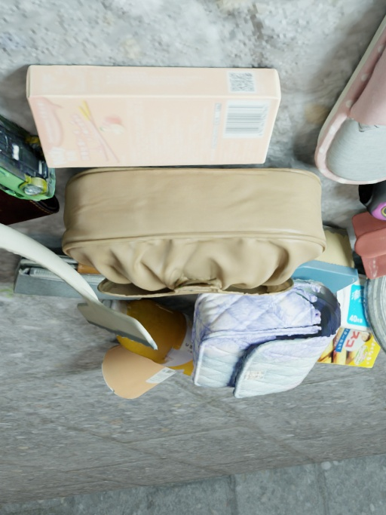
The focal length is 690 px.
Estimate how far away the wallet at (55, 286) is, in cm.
68.8
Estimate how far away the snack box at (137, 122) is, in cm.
46.9
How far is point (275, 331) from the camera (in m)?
0.669
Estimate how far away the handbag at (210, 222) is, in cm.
56.2
